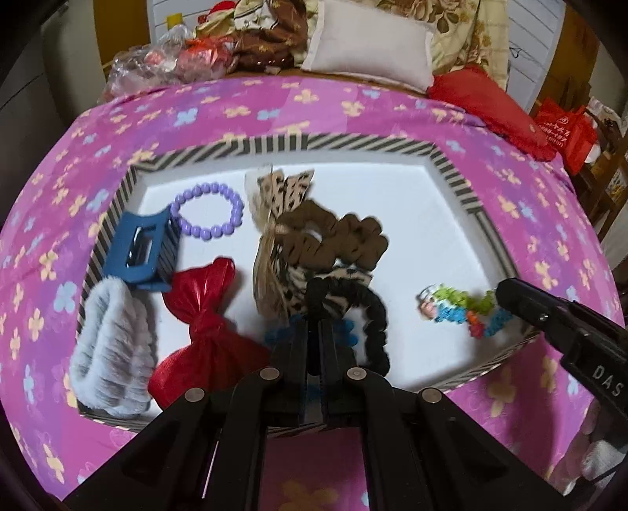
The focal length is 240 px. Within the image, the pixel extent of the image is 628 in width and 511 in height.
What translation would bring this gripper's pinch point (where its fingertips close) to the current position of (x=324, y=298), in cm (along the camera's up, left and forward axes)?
(1.5, -0.6, 1.1)

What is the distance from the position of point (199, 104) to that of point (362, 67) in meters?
0.481

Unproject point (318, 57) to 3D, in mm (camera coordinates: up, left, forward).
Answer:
(600, -13, 514)

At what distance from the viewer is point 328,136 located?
0.211 meters

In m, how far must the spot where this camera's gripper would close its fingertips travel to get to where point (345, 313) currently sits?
0.026

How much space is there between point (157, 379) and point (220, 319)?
2.19 inches

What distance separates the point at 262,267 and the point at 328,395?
87 millimetres

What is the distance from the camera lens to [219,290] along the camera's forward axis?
13.5 cm

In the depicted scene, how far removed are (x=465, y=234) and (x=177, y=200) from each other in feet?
0.915

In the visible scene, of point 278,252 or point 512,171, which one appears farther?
point 512,171

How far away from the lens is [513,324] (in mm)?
151

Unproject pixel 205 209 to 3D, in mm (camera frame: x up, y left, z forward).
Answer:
(49, 97, 196)

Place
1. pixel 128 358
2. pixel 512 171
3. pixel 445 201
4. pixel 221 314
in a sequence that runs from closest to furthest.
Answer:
1. pixel 128 358
2. pixel 221 314
3. pixel 445 201
4. pixel 512 171

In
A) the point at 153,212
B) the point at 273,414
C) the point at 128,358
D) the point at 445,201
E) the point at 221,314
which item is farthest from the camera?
the point at 445,201

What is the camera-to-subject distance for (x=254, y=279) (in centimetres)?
14.4

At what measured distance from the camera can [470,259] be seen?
0.193m

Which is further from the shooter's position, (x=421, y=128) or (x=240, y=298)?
(x=421, y=128)

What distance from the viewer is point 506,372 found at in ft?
0.461

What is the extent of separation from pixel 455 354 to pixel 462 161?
286mm

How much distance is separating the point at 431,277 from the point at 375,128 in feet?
0.700

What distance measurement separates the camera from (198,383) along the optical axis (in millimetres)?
110

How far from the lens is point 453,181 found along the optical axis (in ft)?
0.693

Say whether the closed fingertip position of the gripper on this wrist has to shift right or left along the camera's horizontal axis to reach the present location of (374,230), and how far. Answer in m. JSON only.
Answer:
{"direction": "right", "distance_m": 0.045}

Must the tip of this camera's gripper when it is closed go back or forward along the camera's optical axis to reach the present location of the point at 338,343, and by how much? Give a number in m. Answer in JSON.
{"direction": "back", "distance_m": 0.033}

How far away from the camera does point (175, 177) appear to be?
207 millimetres

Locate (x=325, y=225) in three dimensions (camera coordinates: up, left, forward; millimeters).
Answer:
(27, -8, 169)

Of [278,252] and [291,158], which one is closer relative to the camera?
[278,252]
